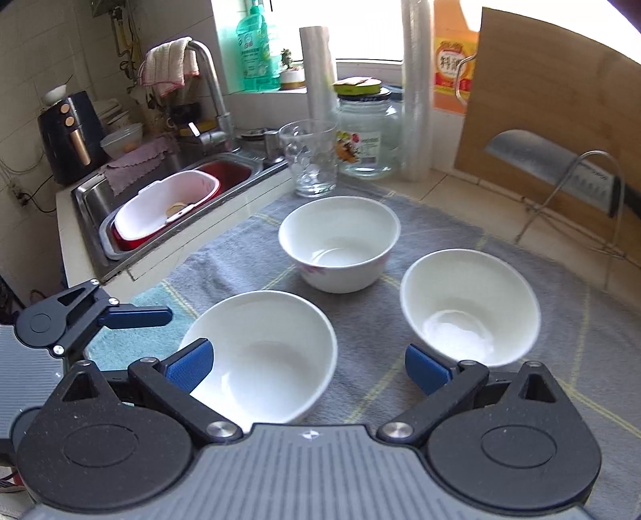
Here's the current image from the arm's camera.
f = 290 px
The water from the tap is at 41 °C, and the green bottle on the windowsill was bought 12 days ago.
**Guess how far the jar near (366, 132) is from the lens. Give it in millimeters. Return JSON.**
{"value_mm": 391}

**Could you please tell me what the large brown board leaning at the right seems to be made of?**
Wood

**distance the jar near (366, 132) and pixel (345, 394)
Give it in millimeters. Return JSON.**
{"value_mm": 351}

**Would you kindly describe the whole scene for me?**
This is a kitchen counter with three white bowls set out on a grey cloth, seen from behind a black gripper with blue tips. A sink with a metal tap is on the left, and a glass mug, a glass jar and a brown board stand towards the back. A green bottle sits on the windowsill.

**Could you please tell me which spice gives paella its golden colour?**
Saffron

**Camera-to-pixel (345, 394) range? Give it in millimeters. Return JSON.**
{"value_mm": 202}

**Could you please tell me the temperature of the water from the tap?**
The water from the tap is at 41 °C.

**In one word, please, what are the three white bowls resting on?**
Cloth

